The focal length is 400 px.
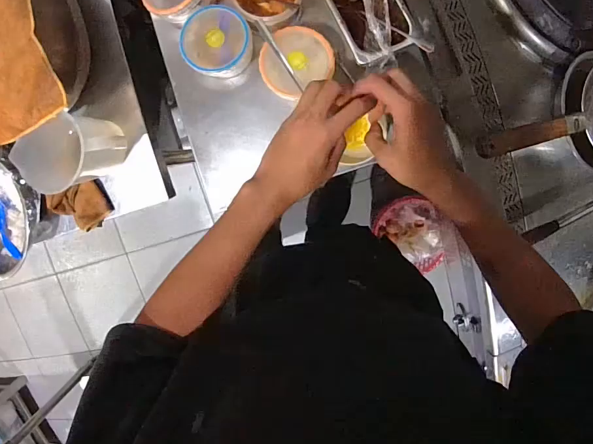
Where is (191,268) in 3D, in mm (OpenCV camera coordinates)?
(-111, 51, 420)

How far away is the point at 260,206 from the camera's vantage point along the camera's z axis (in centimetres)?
43.9

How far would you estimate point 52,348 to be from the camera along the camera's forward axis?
1.545 meters

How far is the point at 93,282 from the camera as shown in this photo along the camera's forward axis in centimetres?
148.1

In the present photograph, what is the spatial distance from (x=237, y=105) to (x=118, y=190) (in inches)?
9.70

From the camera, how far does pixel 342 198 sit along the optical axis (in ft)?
4.553

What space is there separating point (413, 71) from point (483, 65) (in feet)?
0.605

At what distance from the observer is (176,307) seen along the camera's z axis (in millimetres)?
406

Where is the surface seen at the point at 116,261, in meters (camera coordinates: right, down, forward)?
(-0.703, 0.167, 1.471)

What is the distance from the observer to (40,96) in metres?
0.424

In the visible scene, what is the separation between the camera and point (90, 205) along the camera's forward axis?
1.987ft

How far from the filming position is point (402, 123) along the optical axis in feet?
1.352

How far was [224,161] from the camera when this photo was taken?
616 millimetres

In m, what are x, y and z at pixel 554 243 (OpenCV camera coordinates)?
(0.542, 0.057, 0.718)
